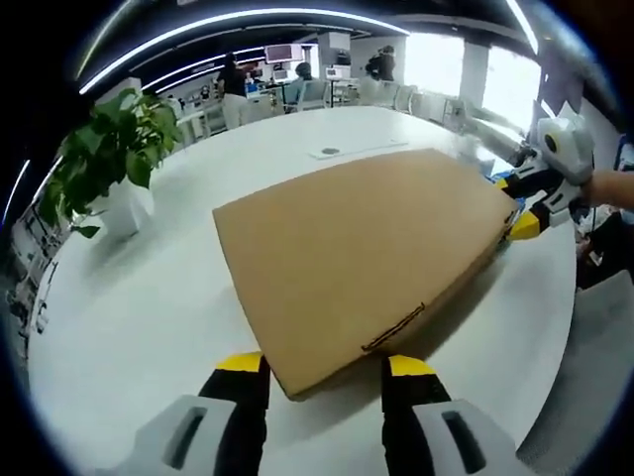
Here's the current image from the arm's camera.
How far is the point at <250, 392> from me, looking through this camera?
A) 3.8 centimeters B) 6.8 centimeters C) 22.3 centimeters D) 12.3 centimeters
B) 6.8 centimeters
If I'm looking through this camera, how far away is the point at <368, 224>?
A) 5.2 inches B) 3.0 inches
A) 5.2 inches
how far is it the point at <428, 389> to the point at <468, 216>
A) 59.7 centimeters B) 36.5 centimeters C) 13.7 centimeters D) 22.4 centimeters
C) 13.7 centimeters
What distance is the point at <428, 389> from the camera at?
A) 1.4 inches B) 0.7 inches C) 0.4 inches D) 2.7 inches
D) 2.7 inches
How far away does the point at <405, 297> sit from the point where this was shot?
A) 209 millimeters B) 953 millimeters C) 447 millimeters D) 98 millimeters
D) 98 millimeters
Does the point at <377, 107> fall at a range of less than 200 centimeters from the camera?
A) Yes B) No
A) Yes
